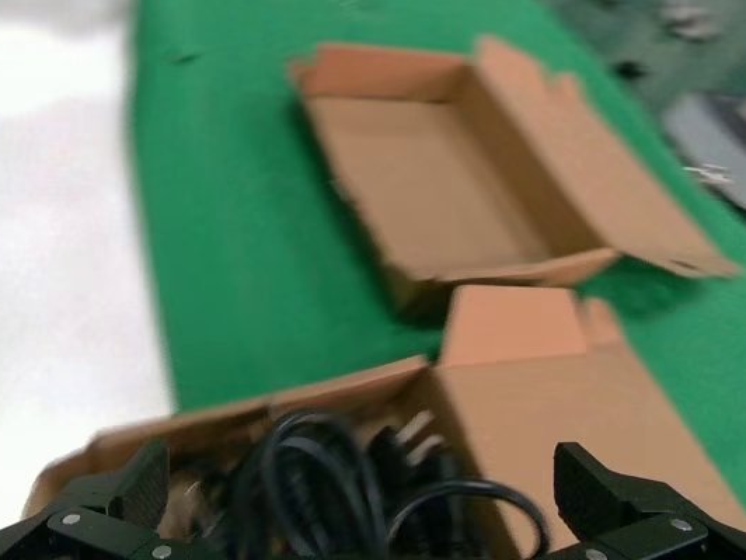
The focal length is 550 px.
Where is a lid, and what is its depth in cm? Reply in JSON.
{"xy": [623, 202], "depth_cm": 53.8}
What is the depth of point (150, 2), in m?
0.51
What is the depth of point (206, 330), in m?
0.34
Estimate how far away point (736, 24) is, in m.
3.92
